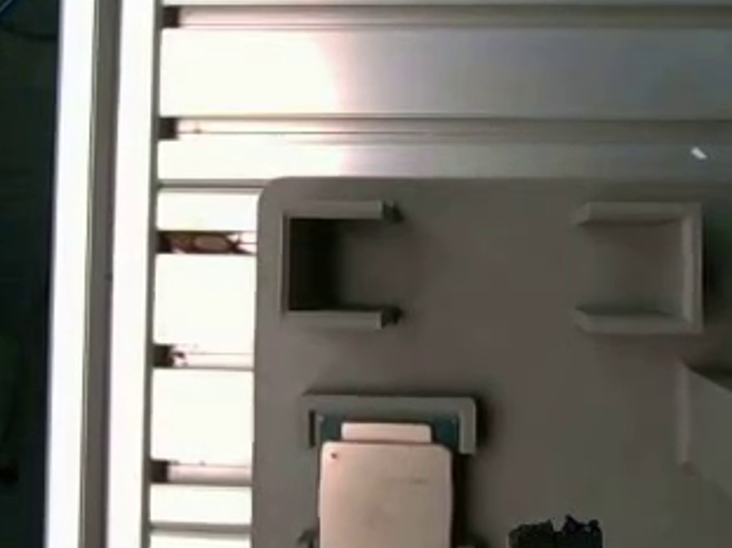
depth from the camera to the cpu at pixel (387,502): 30.7 cm.
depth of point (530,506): 31.7 cm.
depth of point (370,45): 32.2 cm.
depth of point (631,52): 30.9 cm.
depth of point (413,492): 30.6 cm.
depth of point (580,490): 31.4 cm.
